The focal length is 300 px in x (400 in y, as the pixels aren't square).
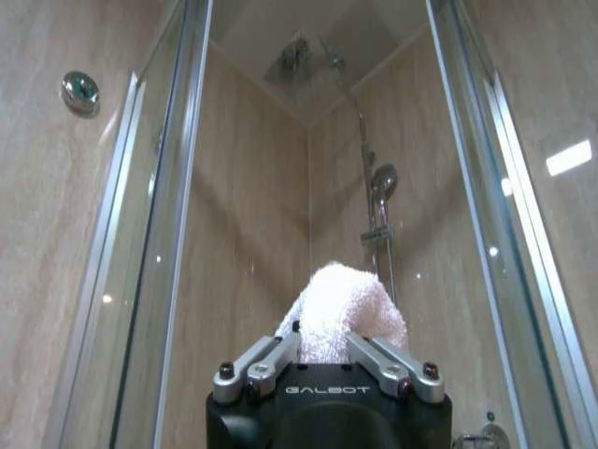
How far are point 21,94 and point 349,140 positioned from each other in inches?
40.86

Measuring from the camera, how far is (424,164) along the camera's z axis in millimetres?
1018

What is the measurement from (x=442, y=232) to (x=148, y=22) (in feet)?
3.780

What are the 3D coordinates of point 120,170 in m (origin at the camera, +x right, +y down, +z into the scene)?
(-0.521, -0.128, 0.866)

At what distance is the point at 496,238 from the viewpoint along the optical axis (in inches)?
18.35

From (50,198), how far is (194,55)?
1.539 feet

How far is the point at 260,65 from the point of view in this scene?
47.32 inches

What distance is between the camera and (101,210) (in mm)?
817

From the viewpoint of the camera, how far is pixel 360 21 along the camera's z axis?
1.071m

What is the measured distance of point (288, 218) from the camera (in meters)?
1.308

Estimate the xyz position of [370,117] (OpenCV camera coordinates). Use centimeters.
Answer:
(27.2, -33.4, 119.8)

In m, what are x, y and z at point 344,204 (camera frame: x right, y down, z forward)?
(0.170, -0.078, 1.212)

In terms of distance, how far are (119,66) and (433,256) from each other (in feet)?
3.595

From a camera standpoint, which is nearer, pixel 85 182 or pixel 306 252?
pixel 85 182

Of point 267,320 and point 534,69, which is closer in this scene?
point 534,69

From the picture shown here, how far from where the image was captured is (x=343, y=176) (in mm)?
1260

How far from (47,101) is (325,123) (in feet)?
3.195

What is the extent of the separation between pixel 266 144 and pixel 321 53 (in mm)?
352

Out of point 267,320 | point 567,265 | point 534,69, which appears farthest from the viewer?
point 267,320

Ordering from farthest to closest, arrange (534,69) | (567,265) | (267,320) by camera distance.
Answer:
(267,320), (534,69), (567,265)

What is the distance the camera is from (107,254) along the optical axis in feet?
2.597

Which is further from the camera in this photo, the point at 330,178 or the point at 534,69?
the point at 330,178

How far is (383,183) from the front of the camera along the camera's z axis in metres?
1.149
